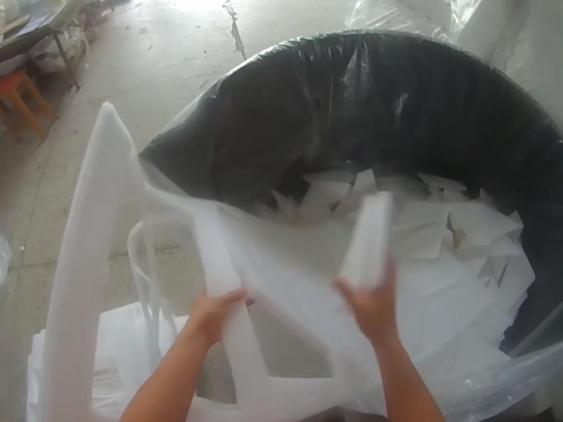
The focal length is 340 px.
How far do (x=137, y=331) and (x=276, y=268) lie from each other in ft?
1.98

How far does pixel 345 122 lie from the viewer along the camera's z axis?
3.373ft

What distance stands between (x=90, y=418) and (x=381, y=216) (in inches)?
19.73

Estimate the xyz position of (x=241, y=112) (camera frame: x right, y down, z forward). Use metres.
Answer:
(-0.100, -0.250, 0.834)

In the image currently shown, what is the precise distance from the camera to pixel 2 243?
1542 millimetres

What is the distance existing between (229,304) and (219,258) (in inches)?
3.98

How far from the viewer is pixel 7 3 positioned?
2076 mm

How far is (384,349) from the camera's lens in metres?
0.44

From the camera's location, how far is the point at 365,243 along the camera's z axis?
0.51 m

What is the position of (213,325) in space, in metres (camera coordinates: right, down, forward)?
(-0.107, 0.188, 0.525)

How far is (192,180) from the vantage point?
2.740 ft

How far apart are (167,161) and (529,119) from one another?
96.6 cm

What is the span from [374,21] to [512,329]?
1.76 meters

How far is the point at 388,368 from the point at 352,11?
6.898ft

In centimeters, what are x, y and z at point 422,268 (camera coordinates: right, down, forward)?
(37.1, 15.1, 82.7)

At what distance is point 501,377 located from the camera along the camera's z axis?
1.792 ft

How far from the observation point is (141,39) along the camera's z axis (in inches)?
112.74

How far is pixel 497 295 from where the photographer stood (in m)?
0.80
